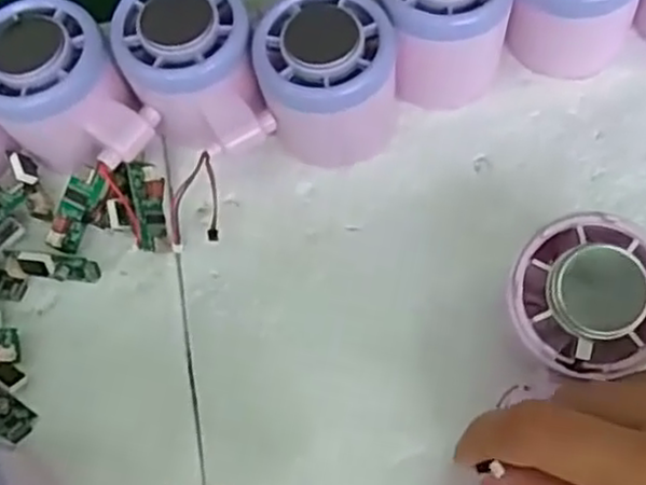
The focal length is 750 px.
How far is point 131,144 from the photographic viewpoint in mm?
314

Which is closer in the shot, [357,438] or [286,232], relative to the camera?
[357,438]

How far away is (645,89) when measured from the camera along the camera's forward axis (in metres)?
0.335

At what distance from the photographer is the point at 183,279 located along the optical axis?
0.323 metres

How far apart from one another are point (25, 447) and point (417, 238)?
0.578ft

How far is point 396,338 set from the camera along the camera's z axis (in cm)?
30.0

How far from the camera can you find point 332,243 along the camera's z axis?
31.9 centimetres

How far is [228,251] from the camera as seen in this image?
324 mm

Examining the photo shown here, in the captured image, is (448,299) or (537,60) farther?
(537,60)

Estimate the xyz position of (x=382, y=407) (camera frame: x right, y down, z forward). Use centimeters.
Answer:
(2.3, 6.4, 28.9)

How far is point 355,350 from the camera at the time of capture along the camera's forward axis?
0.301 metres

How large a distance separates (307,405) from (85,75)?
15.8cm

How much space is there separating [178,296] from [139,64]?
0.096m

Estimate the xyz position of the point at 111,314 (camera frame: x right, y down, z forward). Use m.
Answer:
(-0.088, 0.030, 0.319)

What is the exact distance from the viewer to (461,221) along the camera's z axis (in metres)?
0.316

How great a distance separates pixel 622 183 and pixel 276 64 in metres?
0.153

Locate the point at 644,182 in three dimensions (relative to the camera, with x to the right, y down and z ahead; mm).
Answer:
(136, -25, 314)

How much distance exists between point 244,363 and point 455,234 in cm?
10.2

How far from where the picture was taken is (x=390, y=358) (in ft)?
0.975

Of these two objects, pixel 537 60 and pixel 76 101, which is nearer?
pixel 76 101

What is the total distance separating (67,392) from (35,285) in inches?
1.98
